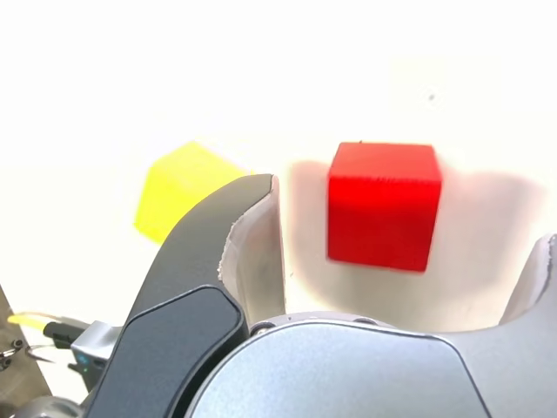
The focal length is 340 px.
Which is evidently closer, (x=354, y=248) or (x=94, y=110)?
(x=354, y=248)

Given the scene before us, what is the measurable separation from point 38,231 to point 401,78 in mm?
276

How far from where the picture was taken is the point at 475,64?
0.422ft

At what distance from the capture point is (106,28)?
167 mm

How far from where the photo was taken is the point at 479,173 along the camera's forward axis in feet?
0.481

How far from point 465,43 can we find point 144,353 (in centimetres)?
14.6

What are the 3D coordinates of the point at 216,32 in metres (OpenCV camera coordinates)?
(-0.027, -0.080, 0.152)

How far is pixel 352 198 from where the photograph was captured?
0.428ft

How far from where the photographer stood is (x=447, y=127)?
0.142m

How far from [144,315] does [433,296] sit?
162 millimetres

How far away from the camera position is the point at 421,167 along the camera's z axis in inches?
5.07

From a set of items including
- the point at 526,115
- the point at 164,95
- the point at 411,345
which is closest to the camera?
the point at 411,345

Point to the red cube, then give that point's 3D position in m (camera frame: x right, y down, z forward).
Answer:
[384,205], at (0.041, -0.001, 0.128)

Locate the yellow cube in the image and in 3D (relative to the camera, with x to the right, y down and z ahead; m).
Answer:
(178, 197), at (-0.043, -0.005, 0.151)

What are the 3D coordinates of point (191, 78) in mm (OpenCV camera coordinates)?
(-42, -64, 166)

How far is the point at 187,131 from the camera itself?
0.181 metres

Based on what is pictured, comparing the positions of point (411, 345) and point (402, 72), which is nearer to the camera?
point (411, 345)

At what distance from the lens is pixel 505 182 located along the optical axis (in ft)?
0.476

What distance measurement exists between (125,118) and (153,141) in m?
0.020
